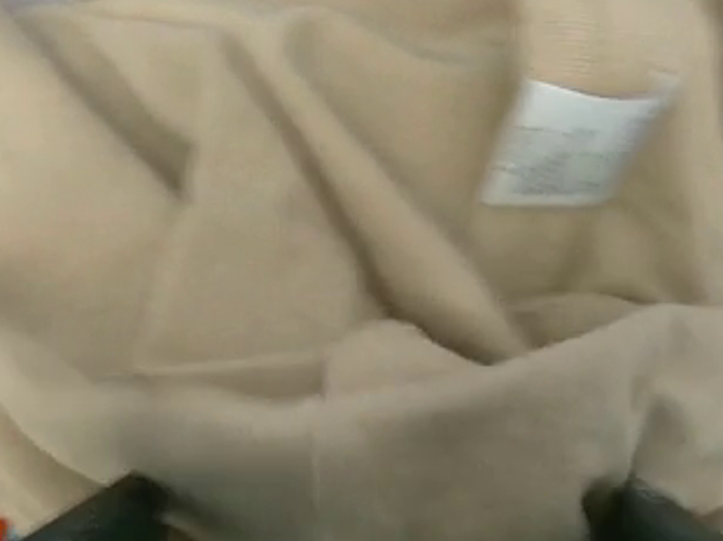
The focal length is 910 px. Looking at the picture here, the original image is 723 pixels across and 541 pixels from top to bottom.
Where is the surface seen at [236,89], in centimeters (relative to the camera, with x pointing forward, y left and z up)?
(19.5, 2.6, 3.7)

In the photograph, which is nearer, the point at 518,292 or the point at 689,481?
the point at 689,481

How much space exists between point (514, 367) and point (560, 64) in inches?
2.69

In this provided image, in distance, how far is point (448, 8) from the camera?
0.218m

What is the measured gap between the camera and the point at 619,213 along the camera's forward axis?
0.200m

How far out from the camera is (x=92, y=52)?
0.215 metres

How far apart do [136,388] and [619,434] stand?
0.258ft

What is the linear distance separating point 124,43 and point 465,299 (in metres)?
0.100

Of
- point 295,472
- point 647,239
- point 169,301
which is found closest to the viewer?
point 295,472

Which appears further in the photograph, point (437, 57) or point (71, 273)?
point (437, 57)

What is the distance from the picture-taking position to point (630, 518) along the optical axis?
0.127m

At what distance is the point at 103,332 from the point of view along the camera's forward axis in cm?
17.5

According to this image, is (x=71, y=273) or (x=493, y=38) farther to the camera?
(x=493, y=38)

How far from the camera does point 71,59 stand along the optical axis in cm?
21.3

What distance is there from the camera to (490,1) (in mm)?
214

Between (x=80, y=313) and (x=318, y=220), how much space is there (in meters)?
0.050

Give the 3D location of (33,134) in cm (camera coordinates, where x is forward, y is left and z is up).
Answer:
(19.3, 6.8, 2.8)

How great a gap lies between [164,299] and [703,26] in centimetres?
12.3

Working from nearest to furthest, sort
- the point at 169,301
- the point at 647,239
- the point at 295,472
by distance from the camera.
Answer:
the point at 295,472, the point at 169,301, the point at 647,239

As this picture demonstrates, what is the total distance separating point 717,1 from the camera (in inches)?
8.06

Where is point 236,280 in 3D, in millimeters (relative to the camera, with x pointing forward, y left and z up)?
(176, 24, -2)

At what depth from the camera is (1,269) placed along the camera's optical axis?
7.05 inches

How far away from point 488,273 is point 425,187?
2.3 centimetres
